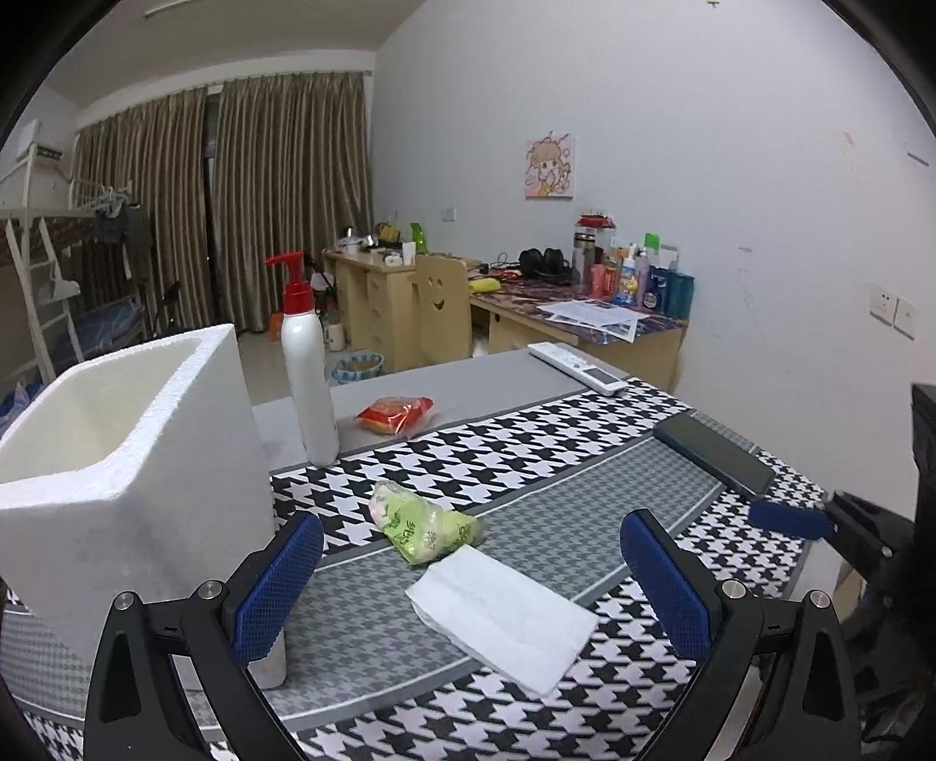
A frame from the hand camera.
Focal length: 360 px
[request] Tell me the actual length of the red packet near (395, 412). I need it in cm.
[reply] About 7.9 centimeters
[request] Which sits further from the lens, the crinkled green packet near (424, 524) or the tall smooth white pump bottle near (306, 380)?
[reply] The tall smooth white pump bottle
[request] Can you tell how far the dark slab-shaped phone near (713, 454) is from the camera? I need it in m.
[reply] About 0.339 meters
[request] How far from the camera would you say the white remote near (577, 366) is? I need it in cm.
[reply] About 52.2 centimeters
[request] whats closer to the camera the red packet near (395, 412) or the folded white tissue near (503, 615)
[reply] The folded white tissue
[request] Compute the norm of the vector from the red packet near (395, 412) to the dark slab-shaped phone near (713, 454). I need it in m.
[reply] About 0.361 meters
